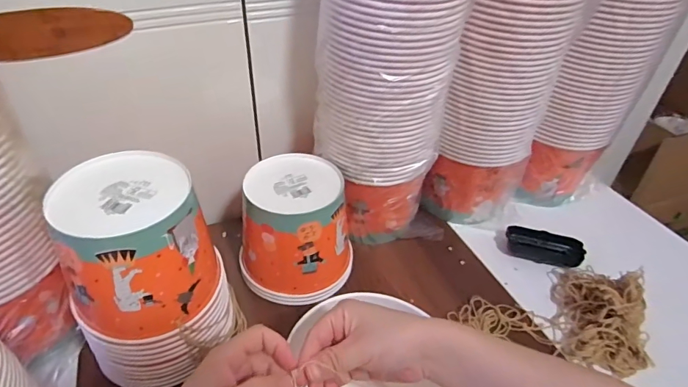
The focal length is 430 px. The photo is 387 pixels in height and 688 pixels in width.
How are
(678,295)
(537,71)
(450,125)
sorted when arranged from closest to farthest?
1. (537,71)
2. (450,125)
3. (678,295)

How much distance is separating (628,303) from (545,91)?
11.32 inches

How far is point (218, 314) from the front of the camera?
500 millimetres

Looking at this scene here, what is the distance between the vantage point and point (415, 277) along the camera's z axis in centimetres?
65.4

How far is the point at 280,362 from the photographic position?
32.4cm

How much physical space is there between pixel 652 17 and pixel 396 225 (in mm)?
424

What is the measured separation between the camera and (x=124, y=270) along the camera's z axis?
1.247 ft

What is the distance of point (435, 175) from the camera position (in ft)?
2.265

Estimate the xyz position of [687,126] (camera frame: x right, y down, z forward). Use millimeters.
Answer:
(1300, -253, 1665)

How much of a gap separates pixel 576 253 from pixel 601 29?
31.9 centimetres

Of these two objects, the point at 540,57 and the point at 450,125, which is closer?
the point at 540,57

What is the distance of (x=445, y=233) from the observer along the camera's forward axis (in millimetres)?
714

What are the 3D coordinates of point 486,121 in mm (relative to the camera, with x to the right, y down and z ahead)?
(196, -99, 600)

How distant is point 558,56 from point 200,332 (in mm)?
541

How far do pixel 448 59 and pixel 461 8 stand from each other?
5.8 cm

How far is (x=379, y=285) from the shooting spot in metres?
0.636

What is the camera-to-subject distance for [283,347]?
327 millimetres

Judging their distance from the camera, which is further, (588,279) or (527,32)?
(588,279)

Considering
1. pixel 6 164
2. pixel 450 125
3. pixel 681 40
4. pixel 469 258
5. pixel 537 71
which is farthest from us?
pixel 681 40

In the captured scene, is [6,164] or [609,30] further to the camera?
[609,30]

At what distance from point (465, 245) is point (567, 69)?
0.972 feet

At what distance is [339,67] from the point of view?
502 millimetres

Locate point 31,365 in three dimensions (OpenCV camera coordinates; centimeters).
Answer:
(-34.4, 18.9, 46.1)
